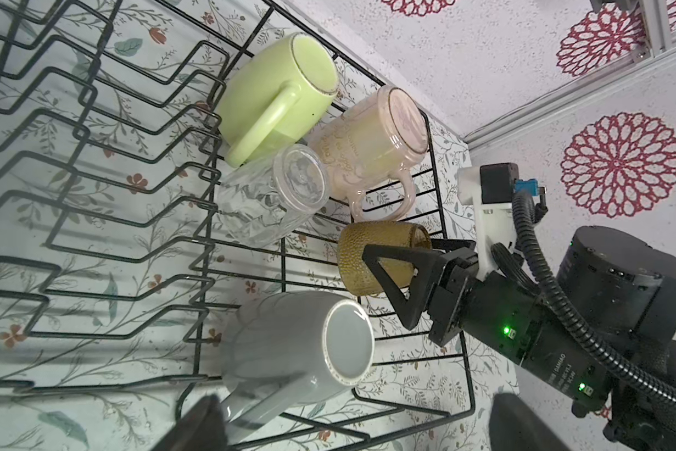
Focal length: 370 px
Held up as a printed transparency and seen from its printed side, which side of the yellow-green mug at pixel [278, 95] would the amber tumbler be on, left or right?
Right.
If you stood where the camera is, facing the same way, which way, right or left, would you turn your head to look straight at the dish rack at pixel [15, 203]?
Left.
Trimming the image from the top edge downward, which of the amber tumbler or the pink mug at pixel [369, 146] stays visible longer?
The amber tumbler.
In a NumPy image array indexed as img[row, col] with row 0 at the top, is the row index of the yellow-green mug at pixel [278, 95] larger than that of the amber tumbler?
No.
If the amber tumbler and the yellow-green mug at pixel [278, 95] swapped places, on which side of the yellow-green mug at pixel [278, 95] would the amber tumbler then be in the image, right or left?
Left.
